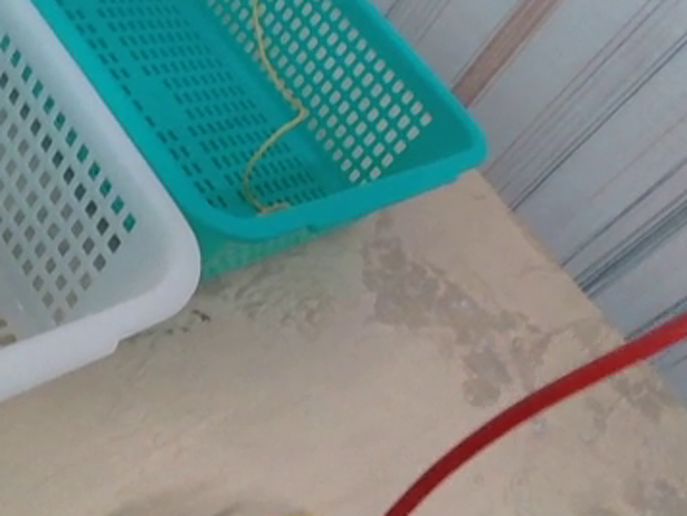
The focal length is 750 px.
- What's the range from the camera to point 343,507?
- 40.7 centimeters
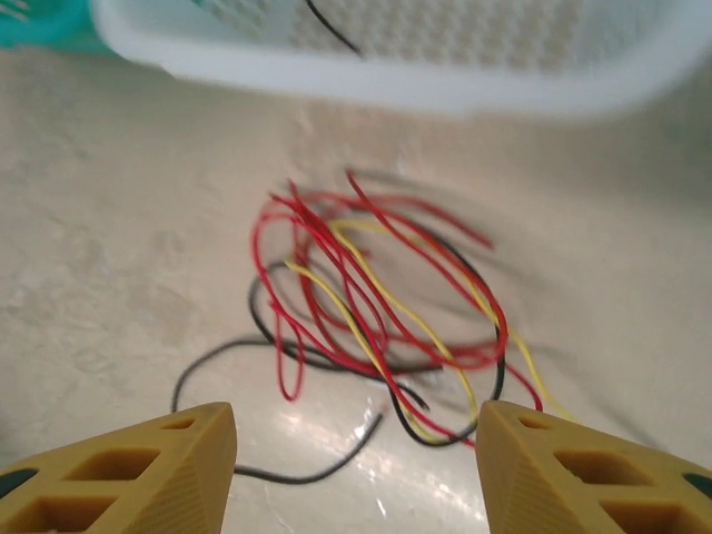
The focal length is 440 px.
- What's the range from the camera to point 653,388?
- 20.6 centimeters
